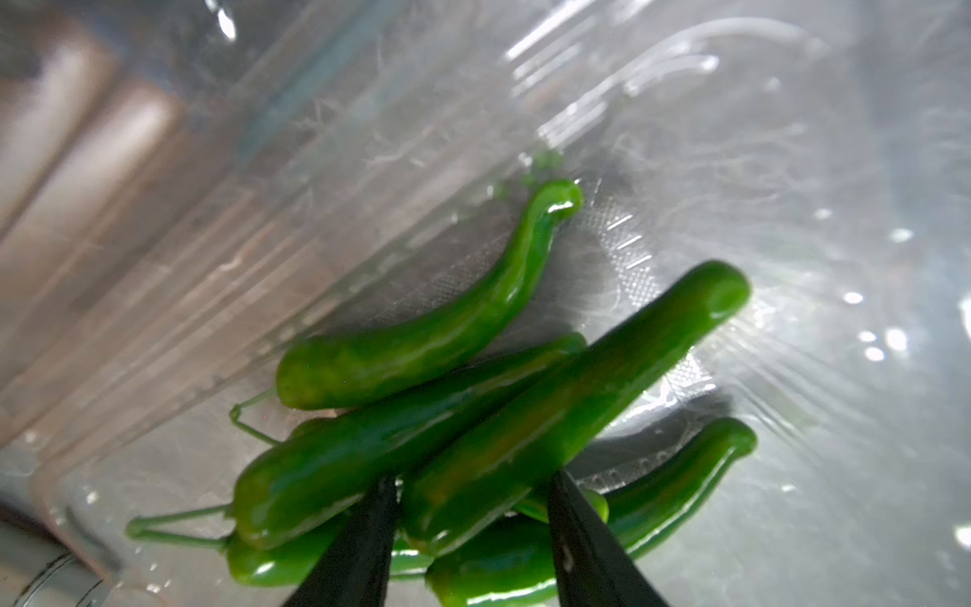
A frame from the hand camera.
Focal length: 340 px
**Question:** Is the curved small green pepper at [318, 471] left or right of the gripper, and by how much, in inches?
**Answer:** left: 1.7

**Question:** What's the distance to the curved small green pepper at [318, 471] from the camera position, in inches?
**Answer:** 3.6

